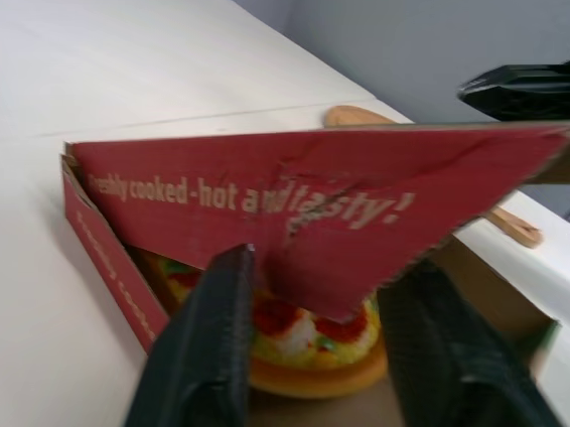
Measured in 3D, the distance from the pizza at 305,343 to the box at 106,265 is ten centimetres.
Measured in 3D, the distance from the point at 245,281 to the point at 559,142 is six centimetres.
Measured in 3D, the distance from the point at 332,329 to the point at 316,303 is eleven centimetres.
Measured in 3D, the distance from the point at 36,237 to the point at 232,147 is fourteen centimetres.
